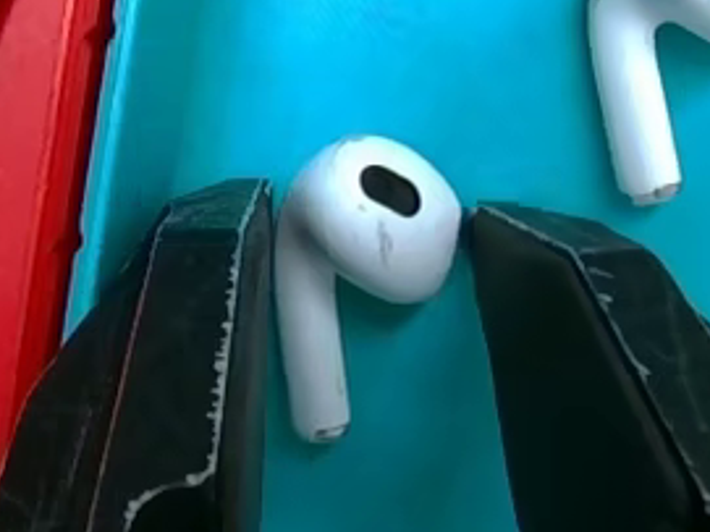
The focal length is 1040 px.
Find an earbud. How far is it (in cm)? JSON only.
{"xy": [349, 258], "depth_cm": 10.1}
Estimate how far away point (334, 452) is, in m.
0.109
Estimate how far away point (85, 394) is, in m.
0.067
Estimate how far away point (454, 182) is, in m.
0.110
